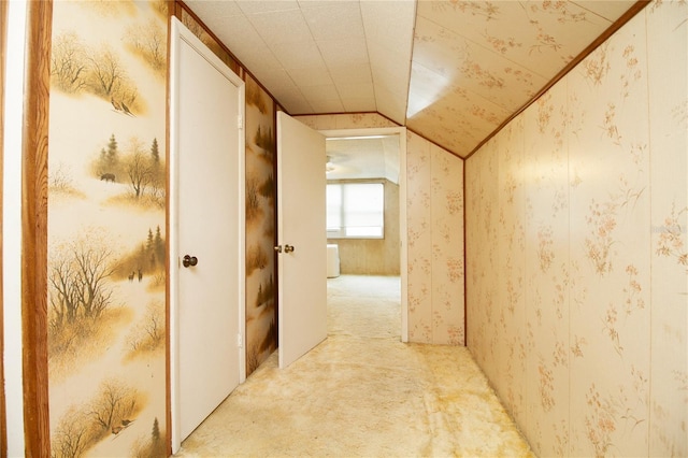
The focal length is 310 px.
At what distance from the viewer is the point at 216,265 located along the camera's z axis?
175cm

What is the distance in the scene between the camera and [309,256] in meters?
2.60

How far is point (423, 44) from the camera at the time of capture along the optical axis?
1.45 metres

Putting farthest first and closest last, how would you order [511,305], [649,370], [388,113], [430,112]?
[388,113] > [430,112] > [511,305] > [649,370]

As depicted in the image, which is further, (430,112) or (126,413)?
(430,112)

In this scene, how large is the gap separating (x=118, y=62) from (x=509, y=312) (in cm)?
208

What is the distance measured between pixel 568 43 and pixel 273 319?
8.23ft

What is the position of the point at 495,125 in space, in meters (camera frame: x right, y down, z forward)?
(0.87, -0.60, 1.77)

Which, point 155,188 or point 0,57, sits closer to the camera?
point 0,57

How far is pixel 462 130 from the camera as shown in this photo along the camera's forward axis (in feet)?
7.01

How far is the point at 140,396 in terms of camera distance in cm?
124

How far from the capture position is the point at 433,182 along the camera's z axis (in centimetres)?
272

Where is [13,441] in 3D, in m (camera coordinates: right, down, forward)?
(-0.92, 0.59, 0.85)

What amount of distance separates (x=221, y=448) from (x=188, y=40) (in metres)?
1.95

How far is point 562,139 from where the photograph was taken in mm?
1113

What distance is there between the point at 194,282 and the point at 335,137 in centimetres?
192

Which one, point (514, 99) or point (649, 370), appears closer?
point (649, 370)

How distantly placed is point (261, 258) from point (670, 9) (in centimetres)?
231

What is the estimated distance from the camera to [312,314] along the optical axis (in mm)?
2639

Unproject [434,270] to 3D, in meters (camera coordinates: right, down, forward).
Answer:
(0.81, 0.37, 2.74)

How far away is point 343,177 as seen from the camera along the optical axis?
22.8 ft

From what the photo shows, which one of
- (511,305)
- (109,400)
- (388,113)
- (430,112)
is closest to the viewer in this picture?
(109,400)

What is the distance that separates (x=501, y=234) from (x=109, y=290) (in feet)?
6.16
